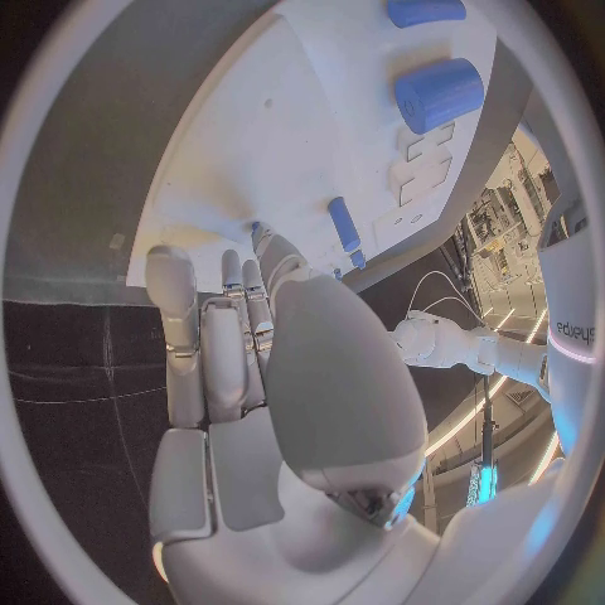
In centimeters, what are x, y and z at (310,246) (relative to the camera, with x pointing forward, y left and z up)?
(21.2, -1.8, 5.7)

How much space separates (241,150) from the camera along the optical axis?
0.075m

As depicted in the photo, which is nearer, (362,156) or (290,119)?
(290,119)

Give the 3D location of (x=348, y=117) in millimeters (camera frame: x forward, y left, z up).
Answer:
(79, -32, 91)

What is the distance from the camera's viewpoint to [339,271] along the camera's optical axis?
1.161ft

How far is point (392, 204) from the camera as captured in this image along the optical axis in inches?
7.50

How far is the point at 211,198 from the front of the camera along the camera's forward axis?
3.72 inches

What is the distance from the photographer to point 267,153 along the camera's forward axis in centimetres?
8.2

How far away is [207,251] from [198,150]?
0.335 feet

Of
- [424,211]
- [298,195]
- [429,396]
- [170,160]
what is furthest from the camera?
[429,396]

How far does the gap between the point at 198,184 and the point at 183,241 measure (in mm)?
66

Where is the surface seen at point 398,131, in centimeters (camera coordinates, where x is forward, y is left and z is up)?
(9.7, -8.4, 11.1)

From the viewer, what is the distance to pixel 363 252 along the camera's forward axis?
11.89 inches

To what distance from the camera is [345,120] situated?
8.0cm

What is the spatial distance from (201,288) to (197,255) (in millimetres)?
67

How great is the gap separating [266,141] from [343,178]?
0.070 m

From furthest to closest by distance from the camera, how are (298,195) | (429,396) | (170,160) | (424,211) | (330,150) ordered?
1. (429,396)
2. (424,211)
3. (298,195)
4. (330,150)
5. (170,160)

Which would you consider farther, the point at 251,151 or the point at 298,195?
the point at 298,195

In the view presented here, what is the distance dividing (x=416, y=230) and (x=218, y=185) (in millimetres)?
365

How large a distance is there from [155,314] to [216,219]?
2.225 ft

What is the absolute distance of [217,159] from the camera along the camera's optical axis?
7.4cm

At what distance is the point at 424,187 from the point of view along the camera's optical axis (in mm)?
142
